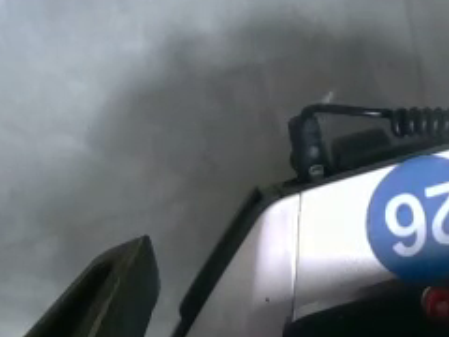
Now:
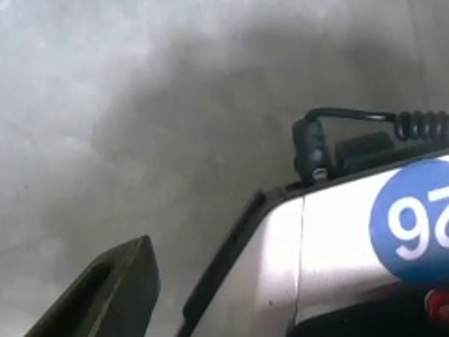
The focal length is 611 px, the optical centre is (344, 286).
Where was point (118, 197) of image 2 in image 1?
[114, 194]
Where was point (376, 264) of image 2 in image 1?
[373, 261]
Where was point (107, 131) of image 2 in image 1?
[103, 129]
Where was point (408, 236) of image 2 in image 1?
[405, 233]
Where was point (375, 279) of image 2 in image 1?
[372, 276]
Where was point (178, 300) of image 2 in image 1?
[175, 298]
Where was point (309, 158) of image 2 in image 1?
[306, 154]
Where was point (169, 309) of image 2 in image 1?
[166, 308]
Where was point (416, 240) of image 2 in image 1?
[413, 237]
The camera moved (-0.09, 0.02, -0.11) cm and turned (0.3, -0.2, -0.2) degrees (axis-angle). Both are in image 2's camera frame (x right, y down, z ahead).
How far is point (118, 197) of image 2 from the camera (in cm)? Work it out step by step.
In image 1: (114, 194)
Lens distortion: small
Corrected for the turn = (114, 194) rotated by (-0.3, 0.2, 0.2) degrees = (117, 197)
Disparity in x = 117 - 118 = -1 px, too small to triangulate
Depth ≈ 66.0 cm
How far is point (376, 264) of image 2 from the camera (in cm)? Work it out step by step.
In image 1: (373, 261)
Lens distortion: small
Corrected for the turn = (373, 261) rotated by (-0.3, 0.2, 0.2) degrees = (375, 264)
Disparity in x = 375 - 376 = -1 px, too small to triangulate
Depth ≈ 49.2 cm
